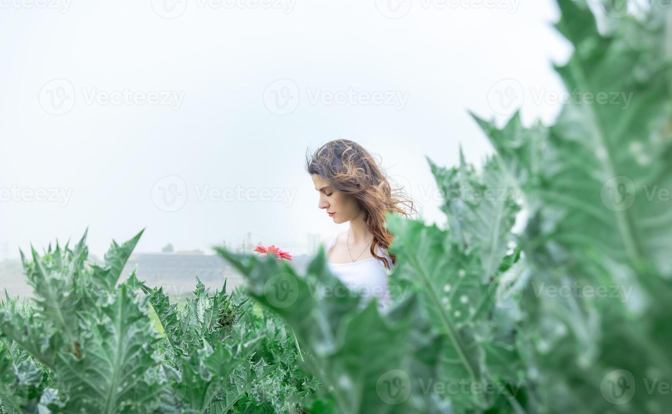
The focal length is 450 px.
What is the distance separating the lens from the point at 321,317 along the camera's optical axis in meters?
0.31

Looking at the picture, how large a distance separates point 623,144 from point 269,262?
26cm

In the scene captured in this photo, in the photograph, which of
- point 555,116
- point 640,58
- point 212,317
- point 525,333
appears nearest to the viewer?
point 640,58

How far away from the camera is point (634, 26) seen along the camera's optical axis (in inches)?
11.2

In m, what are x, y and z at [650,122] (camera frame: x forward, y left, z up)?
(0.28, -0.20, 0.05)

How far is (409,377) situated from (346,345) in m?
0.12

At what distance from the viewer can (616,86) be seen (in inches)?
11.0

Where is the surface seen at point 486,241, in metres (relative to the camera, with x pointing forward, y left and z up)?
(0.50, -0.17, -0.04)

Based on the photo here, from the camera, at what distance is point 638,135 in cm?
29

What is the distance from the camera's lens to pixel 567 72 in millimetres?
290

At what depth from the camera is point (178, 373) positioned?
26.2 inches

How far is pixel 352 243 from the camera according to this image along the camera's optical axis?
2.58 metres

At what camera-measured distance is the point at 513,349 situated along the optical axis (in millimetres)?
398

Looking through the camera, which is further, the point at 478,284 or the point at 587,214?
the point at 478,284

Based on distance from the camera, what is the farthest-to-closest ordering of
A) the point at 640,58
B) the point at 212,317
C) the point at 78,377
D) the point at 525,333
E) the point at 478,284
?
the point at 212,317 → the point at 78,377 → the point at 478,284 → the point at 525,333 → the point at 640,58

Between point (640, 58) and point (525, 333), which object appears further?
point (525, 333)

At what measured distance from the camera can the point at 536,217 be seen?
1.09 ft

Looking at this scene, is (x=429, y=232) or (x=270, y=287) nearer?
(x=270, y=287)

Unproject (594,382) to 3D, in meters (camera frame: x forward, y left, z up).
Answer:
(0.28, -0.16, -0.11)

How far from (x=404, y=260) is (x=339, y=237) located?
245 centimetres

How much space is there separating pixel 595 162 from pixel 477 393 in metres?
0.25

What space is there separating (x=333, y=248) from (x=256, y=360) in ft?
4.68
